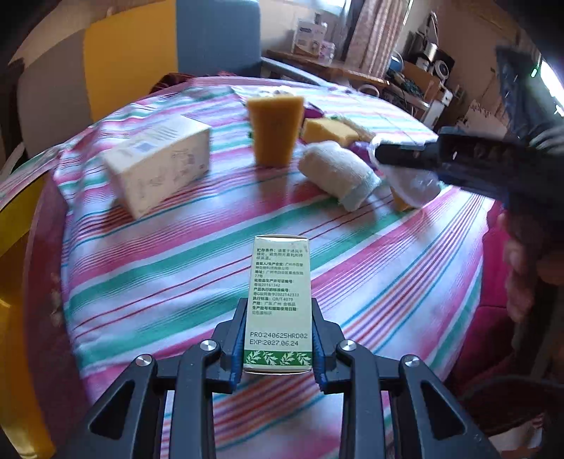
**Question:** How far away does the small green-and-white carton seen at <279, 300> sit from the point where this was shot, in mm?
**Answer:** 97

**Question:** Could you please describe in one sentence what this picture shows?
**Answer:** A black gripper holds a small printed carton above a table covered with a colourful striped cloth, with a white box, yellowish blocks and white bundles behind it, and another black device reaching in from the right.

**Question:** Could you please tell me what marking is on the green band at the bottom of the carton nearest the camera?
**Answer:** A white leaf design

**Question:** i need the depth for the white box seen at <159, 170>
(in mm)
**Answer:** 149

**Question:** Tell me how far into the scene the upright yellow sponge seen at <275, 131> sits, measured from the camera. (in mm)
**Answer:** 190

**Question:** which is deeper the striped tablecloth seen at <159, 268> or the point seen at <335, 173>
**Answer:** point seen at <335, 173>

